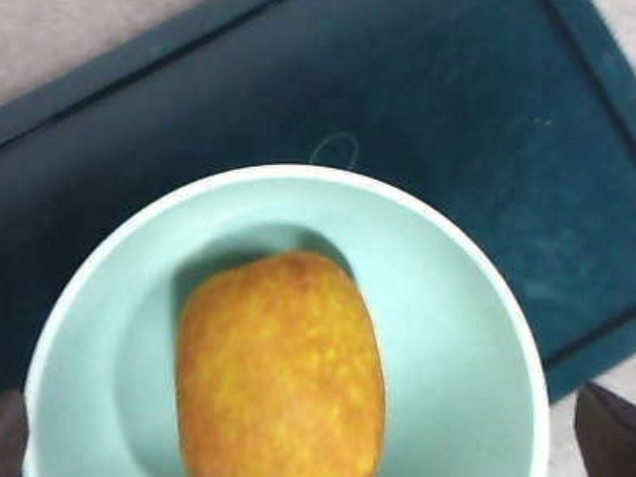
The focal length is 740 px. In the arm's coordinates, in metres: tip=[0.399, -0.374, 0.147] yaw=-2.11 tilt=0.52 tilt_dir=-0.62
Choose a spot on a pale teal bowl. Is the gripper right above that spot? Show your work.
Pale teal bowl: at (476, 374)
Where the gripper would land: (298, 387)
Gap right in the picture ≈ 0.046 m
Gap up in the picture ≈ 0.003 m
Picture right, in the arm's axes = (cos(yaw), sin(yaw)) = (cos(-2.11), sin(-2.11)) = (-0.513, -0.858)
Picture up, in the arm's axes = (-sin(yaw), cos(yaw)) = (0.858, -0.513)
Move = gap right × picture right + gap up × picture up = 0.046 × (-0.513, -0.858) + 0.003 × (0.858, -0.513) = (-0.021, -0.041) m
New position = tip + move = (0.399, -0.374) + (-0.021, -0.041) = (0.378, -0.415) m
Length of the move = √((-0.021)² + (-0.041)²) = 0.046 m
Lined up (within 0.02 m)? 0.046 ≥ 0.02, so no
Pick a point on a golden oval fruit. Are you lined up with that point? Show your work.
Golden oval fruit: at (278, 384)
Where the gripper would land: (298, 387)
Gap right in the picture ≈ -0.005 m
Gap up in the picture ≈ 0.001 m
Picture right, in the arm's axes = (cos(yaw), sin(yaw)) = (cos(-2.11), sin(-2.11)) = (-0.513, -0.858)
Picture up, in the arm's axes = (-sin(yaw), cos(yaw)) = (0.858, -0.513)
Move = gap right × picture right + gap up × picture up = -0.005 × (-0.513, -0.858) + 0.001 × (0.858, -0.513) = (0.003, 0.004) m
New position = tip + move = (0.399, -0.374) + (0.003, 0.004) = (0.402, -0.370) m
Length of the move = √(0.003² + 0.004²) = 0.005 m
Lined up (within 0.02 m)? 0.005 < 0.02, so yes
